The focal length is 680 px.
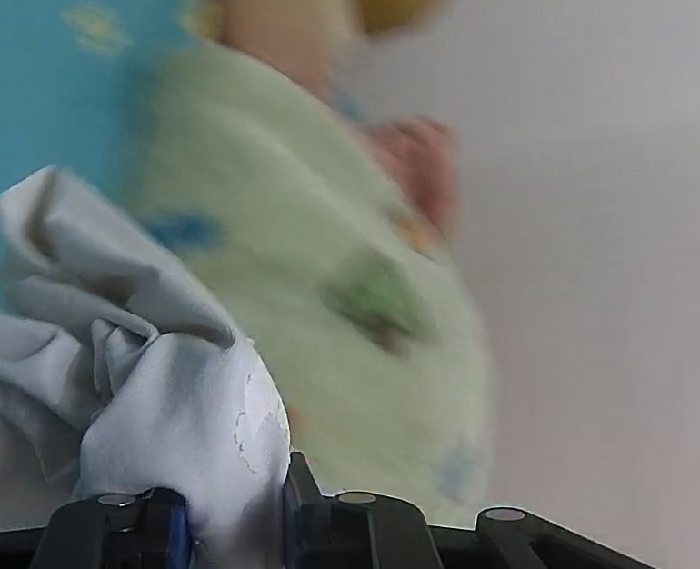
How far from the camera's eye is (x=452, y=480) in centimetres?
52.8

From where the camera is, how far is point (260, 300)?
0.456 m

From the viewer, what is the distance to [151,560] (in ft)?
0.298

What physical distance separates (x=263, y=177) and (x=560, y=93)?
931 mm

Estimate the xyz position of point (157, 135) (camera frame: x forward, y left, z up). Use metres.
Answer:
(0.465, 0.136, 0.108)

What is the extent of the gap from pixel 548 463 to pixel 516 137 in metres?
0.694

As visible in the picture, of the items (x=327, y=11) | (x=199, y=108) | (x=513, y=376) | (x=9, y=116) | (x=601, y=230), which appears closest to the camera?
(x=9, y=116)

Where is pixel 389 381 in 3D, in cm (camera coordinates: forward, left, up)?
(46.8, -2.8, -6.7)

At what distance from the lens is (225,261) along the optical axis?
0.452 metres

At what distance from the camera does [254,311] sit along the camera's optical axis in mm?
452

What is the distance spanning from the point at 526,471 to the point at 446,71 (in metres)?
0.741

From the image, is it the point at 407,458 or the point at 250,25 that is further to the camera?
the point at 250,25

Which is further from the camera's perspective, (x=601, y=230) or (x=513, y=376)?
(x=601, y=230)

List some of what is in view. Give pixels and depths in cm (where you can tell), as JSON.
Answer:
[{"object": "light green pillow", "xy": [286, 238], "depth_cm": 46.7}, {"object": "pale grey garment", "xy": [14, 365]}]

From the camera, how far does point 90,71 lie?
19.24 inches

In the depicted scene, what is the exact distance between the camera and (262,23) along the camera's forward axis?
70.2cm

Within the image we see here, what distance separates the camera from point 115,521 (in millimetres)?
91

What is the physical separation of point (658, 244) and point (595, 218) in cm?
13.2
